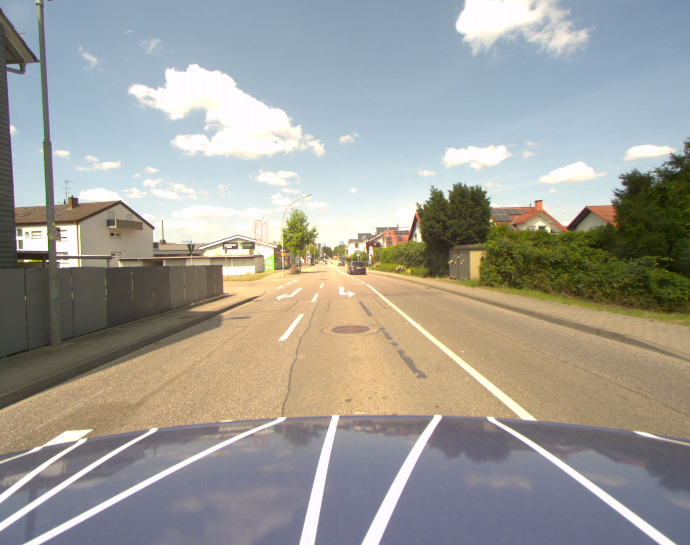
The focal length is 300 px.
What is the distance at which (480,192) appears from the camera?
19166 millimetres

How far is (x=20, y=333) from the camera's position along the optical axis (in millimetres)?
5047

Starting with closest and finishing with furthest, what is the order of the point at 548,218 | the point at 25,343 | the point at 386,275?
the point at 25,343 → the point at 386,275 → the point at 548,218

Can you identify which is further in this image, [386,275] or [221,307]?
[386,275]

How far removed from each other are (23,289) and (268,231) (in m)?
37.9

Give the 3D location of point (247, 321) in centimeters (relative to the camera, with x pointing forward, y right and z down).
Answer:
(898, -291, 146)

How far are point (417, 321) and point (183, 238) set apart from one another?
724 inches

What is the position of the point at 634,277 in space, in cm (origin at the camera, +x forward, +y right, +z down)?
(1307, 1211, 20)

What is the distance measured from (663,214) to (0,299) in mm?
21462

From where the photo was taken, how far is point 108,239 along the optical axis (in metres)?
39.4

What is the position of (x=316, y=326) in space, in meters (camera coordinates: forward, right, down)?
(7.99, -0.76, 1.41)

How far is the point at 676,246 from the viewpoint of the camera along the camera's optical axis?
13.2 metres

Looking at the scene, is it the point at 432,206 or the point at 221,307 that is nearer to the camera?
the point at 221,307

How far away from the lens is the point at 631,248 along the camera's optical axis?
14544 mm

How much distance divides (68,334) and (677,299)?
2033 cm

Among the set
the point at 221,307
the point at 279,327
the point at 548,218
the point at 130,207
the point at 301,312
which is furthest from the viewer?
the point at 130,207

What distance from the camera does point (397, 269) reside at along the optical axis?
3141 centimetres

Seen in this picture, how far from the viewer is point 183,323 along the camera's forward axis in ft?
27.7

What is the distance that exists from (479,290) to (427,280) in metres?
7.13

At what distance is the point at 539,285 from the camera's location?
46.5 ft

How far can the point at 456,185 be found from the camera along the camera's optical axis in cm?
1979

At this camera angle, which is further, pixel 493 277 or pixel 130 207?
pixel 130 207

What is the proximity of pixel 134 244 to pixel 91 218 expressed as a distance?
6.70 m
